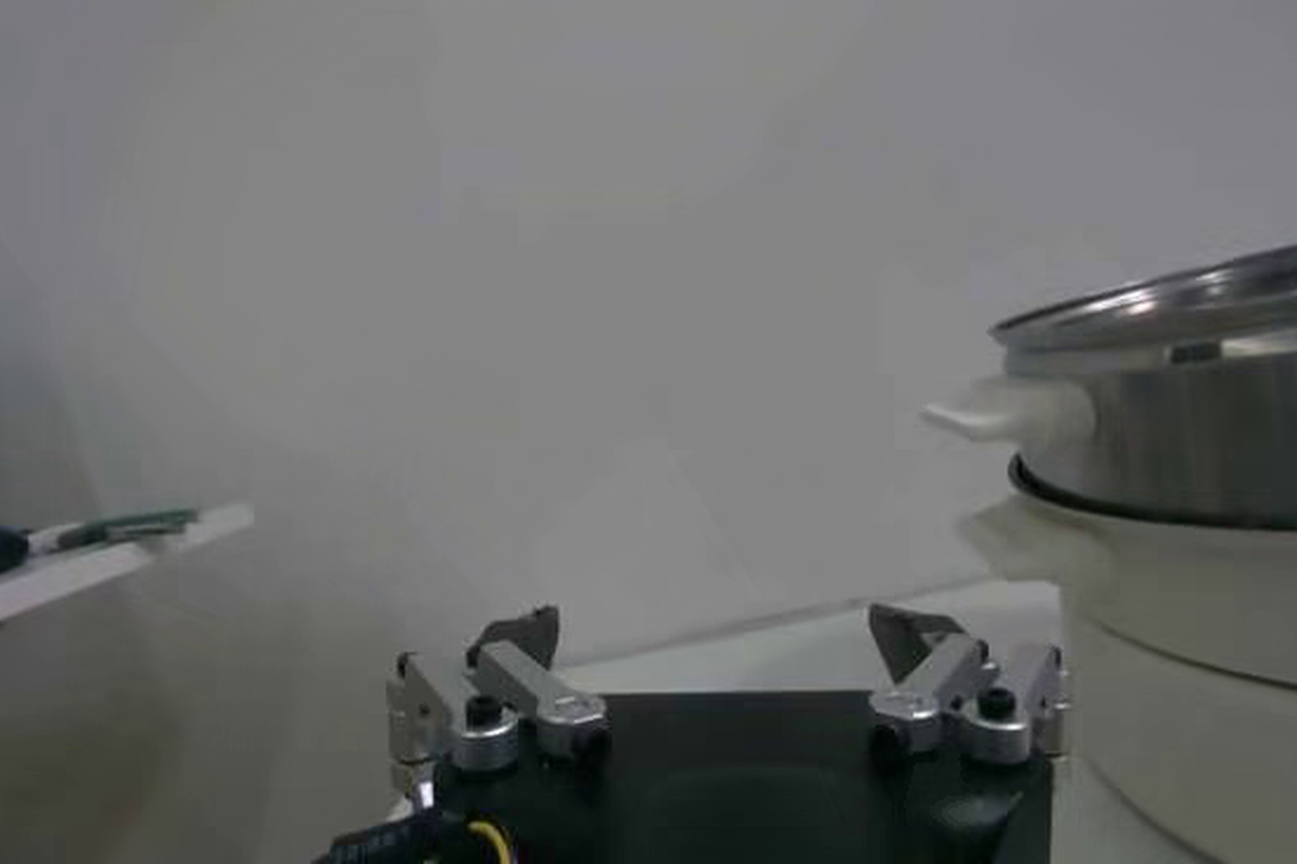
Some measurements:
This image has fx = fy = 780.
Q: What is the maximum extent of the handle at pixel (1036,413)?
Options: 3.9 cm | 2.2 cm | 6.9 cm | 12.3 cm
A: 6.9 cm
